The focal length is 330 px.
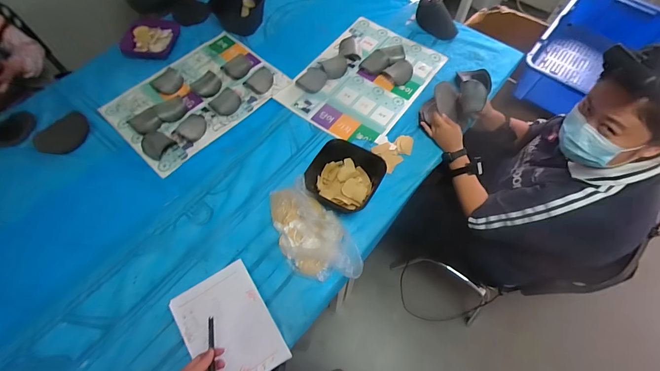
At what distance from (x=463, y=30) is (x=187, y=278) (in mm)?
1298

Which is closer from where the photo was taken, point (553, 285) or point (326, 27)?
point (553, 285)

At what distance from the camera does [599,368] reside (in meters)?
1.636

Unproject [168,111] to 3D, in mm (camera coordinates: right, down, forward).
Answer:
(-527, -241, 1076)

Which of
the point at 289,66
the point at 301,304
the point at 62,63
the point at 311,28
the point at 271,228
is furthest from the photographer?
the point at 62,63

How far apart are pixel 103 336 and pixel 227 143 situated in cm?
59.7

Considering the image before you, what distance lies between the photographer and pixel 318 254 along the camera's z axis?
0.796 meters

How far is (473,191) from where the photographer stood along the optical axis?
970 millimetres

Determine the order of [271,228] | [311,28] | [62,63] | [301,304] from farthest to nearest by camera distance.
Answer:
[62,63], [311,28], [271,228], [301,304]

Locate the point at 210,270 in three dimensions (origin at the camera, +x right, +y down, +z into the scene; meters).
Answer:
(-0.311, 0.221, 0.855)

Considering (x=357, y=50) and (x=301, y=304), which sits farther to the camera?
(x=357, y=50)

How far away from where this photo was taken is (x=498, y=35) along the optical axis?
67.17 inches

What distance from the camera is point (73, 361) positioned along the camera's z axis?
78.1 cm

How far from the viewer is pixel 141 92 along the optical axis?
3.705ft

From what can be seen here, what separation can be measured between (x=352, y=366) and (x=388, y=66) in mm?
1252

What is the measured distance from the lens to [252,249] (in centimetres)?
88.3

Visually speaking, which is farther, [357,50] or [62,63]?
[62,63]

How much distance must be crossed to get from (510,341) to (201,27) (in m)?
2.146

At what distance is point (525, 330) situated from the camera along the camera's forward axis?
1.777 meters

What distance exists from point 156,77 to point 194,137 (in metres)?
0.322

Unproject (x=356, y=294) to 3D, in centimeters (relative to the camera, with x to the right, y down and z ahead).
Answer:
(12.7, 51.7, 155.9)

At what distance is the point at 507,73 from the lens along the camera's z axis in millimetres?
1202

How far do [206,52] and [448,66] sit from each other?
905 millimetres
